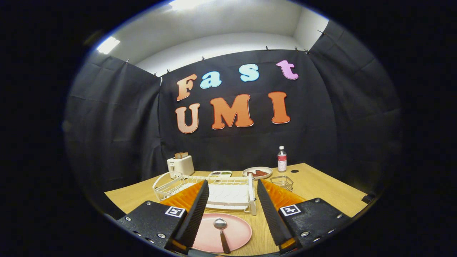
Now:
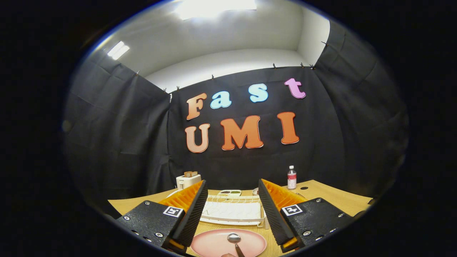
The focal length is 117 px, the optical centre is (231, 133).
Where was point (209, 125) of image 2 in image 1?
[199, 105]
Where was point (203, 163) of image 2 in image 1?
[194, 143]
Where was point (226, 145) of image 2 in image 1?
[216, 124]
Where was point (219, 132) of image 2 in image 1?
[209, 111]
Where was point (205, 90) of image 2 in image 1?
[195, 71]
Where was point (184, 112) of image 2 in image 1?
[174, 93]
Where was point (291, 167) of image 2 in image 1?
[281, 147]
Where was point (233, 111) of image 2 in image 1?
[223, 91]
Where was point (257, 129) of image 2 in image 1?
[247, 107]
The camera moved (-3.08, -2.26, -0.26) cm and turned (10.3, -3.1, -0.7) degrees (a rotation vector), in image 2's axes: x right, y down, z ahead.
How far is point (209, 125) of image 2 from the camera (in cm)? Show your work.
Same point in image 1: (199, 105)
Lens distortion: too large to triangulate
Depth by eye ≈ 105.9 cm
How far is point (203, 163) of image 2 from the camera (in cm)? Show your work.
Same point in image 1: (194, 143)
Lens distortion: too large to triangulate
Depth by eye ≈ 98.5 cm
